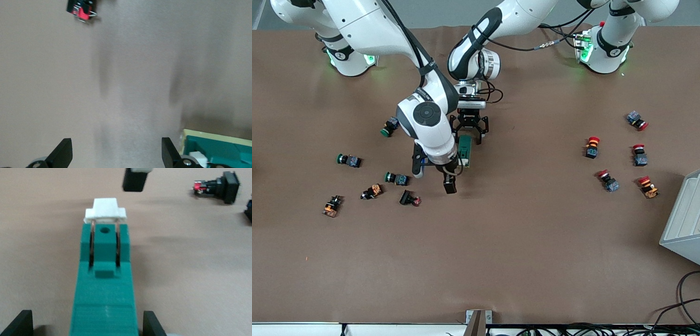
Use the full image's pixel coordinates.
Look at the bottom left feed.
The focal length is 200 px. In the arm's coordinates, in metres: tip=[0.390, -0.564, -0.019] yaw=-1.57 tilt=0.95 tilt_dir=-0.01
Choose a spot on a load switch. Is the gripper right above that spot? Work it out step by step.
Load switch: at (104, 292)
Spot straight below the gripper: (87, 322)
Error right in the image ≈ 0.014 m
Error up in the image ≈ 0.002 m
Image right, in the arm's axes = (cos(yaw), sin(yaw)) = (cos(-1.57), sin(-1.57)) = (0.001, -1.000)
Image up, in the arm's axes = (-sin(yaw), cos(yaw)) = (1.000, 0.001)
Move = error right * image right + error up * image up = 0.014 * (0.001, -1.000) + 0.002 * (1.000, 0.001) = (0.002, -0.014) m
Target = tip + move = (0.390, -0.564) + (0.002, -0.014) = (0.392, -0.578) m
Length of the move = sqrt(0.002^2 + (-0.014)^2) = 0.014 m
Lined up (within 0.02 m)? 0.014 < 0.02, so yes
